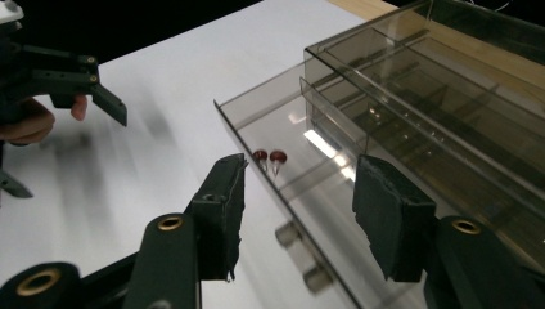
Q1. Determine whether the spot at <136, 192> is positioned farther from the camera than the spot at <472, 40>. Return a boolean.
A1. true

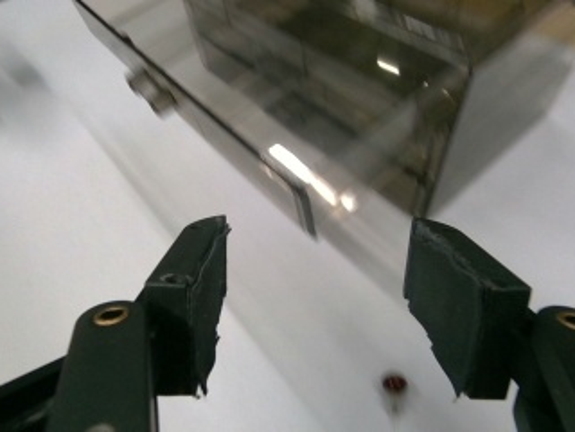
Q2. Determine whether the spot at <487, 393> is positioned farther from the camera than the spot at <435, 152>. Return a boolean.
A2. false

